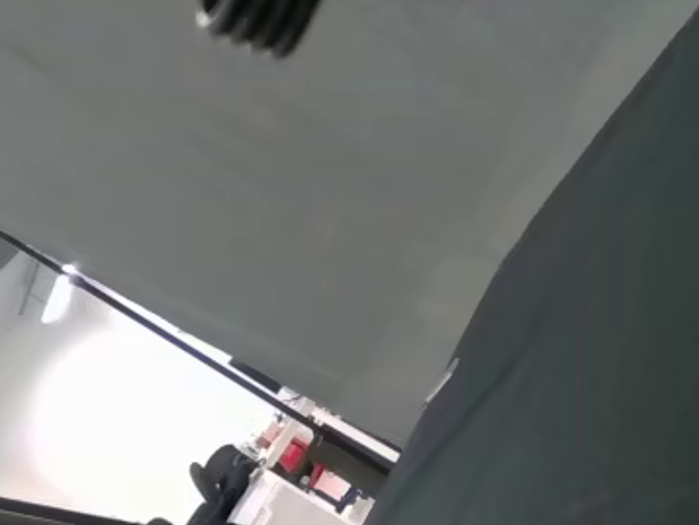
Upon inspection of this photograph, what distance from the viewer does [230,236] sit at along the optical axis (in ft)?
7.133

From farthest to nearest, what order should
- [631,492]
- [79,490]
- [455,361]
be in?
[79,490]
[455,361]
[631,492]

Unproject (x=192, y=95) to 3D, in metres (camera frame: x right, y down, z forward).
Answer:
(-0.255, -0.274, 2.001)

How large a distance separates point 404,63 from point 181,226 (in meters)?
0.557

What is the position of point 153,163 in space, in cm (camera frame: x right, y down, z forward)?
(-33.6, -17.1, 211.0)

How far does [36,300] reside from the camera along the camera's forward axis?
7929mm

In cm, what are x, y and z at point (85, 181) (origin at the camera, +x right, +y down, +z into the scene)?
(-46.6, -14.3, 217.6)

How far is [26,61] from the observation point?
2048 millimetres

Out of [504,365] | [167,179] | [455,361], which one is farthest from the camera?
[167,179]

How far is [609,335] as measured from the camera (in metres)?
0.427

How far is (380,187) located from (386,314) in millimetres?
287

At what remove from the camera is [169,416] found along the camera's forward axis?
24.898 feet

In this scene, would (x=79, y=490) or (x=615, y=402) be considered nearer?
(x=615, y=402)

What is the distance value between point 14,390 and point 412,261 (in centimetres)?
590.4

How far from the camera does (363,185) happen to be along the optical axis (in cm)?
203.3

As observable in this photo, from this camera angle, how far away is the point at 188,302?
7.558 ft

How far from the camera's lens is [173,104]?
202.2cm

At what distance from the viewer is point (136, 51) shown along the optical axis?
6.486 feet

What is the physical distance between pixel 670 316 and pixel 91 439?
7.341m

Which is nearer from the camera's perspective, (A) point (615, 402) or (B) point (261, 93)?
(A) point (615, 402)

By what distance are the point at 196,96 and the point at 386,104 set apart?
319 mm

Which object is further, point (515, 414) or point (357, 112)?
point (357, 112)

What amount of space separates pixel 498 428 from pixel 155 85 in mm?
1569
